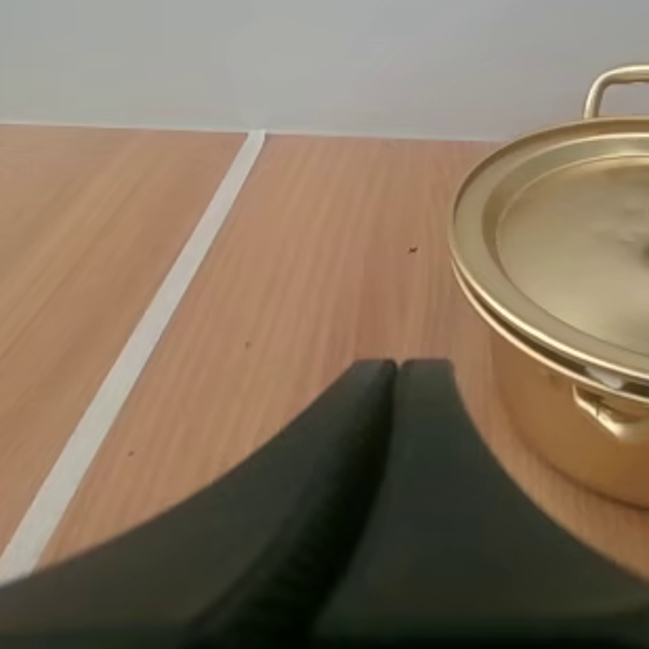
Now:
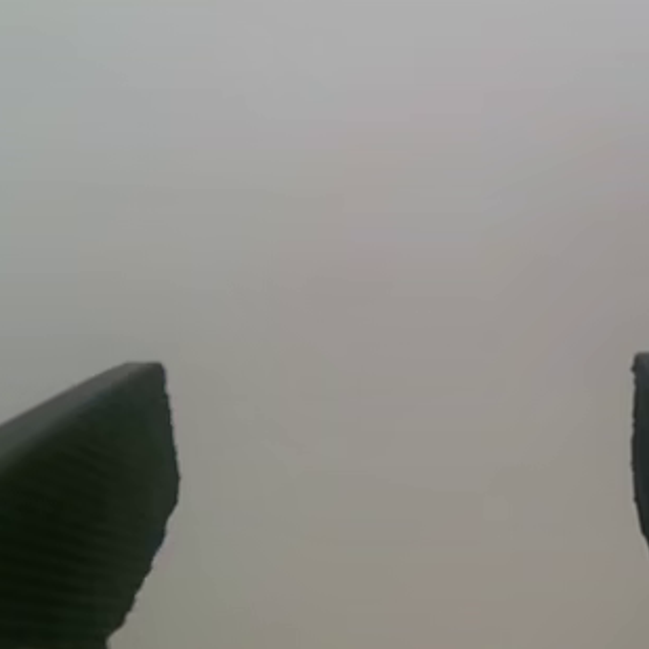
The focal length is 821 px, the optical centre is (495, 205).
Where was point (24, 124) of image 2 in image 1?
out of view
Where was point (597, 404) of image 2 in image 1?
out of view
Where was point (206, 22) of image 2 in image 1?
out of view
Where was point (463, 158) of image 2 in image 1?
out of view
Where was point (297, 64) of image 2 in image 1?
out of view
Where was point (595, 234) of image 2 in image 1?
out of view
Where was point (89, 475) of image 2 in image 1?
on the gripper
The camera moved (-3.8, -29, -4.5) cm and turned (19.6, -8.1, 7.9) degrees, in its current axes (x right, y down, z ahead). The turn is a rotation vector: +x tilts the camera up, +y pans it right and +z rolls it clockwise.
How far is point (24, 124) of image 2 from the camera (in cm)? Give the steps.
Match in image 1: out of view, so can't triangulate
Depth by eye ≈ 45.9 cm
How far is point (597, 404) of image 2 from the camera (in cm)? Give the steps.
Match in image 1: out of view, so can't triangulate
Depth by eye ≈ 45.8 cm
